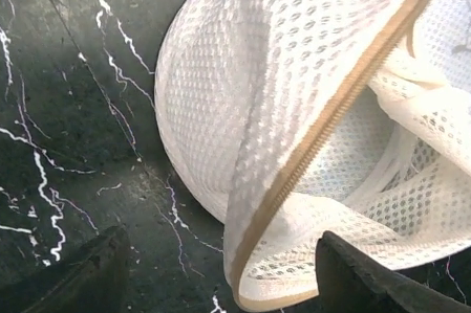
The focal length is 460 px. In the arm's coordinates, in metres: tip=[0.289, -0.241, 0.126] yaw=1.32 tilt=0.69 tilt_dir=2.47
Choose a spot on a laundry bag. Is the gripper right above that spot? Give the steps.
Laundry bag: pixel (315, 115)
Spot straight below the gripper: (220, 236)
Offset right in the image ≈ 0.020 m
Offset up in the image ≈ 0.041 m
Image right, in the arm's axes = (cos(yaw), sin(yaw)) = (cos(1.32), sin(1.32)) = (0.248, 0.969)
Image up, in the arm's axes = (-sin(yaw), cos(yaw)) = (-0.969, 0.248)
Move = offset right × image right + offset up × image up = 0.020 × (0.248, 0.969) + 0.041 × (-0.969, 0.248) = (-0.035, 0.030) m
Goal = tip + move = (0.289, -0.241) + (-0.035, 0.030) = (0.254, -0.211) m
Distance to move = √((-0.035)² + 0.030²) = 0.046 m
Lined up (within 0.02 m)? 0.046 ≥ 0.02, so no
